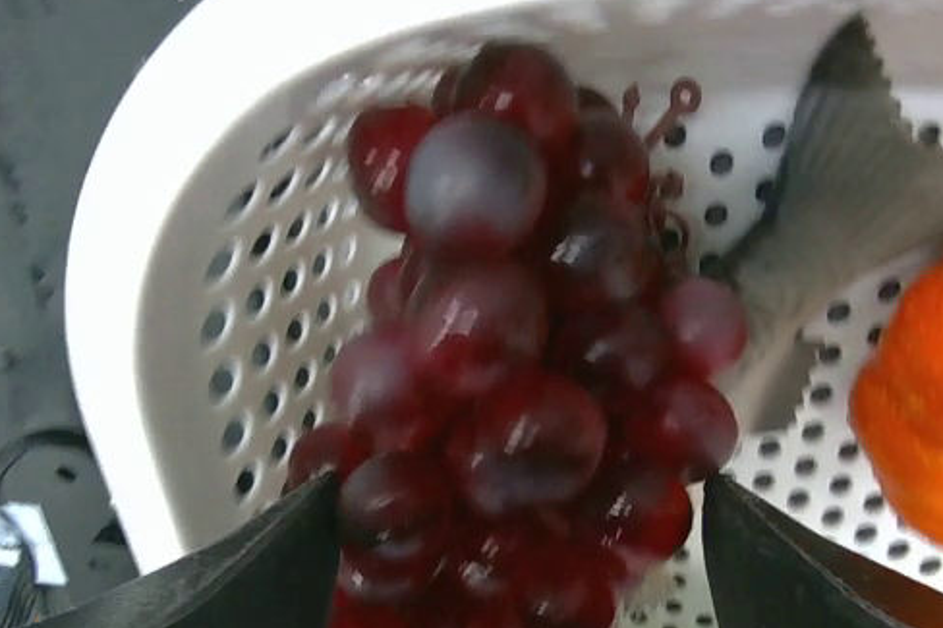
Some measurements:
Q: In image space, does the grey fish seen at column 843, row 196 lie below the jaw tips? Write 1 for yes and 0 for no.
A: 0.
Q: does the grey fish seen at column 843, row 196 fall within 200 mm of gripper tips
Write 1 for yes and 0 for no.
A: 1
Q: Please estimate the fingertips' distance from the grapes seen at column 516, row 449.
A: 3.9 cm.
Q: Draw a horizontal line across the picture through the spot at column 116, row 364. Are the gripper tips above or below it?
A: Below.
